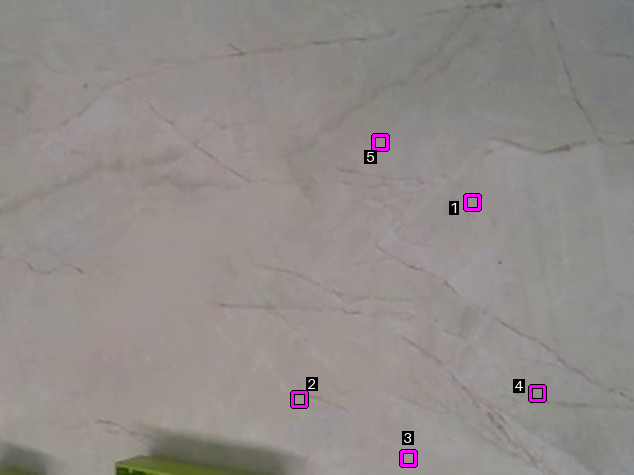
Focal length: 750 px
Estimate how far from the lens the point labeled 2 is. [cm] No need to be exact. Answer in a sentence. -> The picture puts the point labeled 2 at a depth of 28 cm.
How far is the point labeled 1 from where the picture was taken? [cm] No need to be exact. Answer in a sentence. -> The point labeled 1 appears at a camera distance of 27 cm.
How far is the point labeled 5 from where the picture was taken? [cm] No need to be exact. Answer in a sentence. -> From where the picture was taken, the point labeled 5 is about 28 cm away.
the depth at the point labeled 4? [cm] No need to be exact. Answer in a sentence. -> The range from the camera to the point labeled 4 is 25 cm.
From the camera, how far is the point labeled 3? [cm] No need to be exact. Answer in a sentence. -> The z-distance from the camera to the point labeled 3 is 27 cm.
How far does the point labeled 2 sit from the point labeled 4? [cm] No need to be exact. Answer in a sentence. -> A string stretched from the point labeled 4 to the point labeled 2 would measure 8 cm.
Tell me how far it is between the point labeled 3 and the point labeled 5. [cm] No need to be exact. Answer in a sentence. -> The distance separating the point labeled 3 and the point labeled 5 is roughly 11 cm.
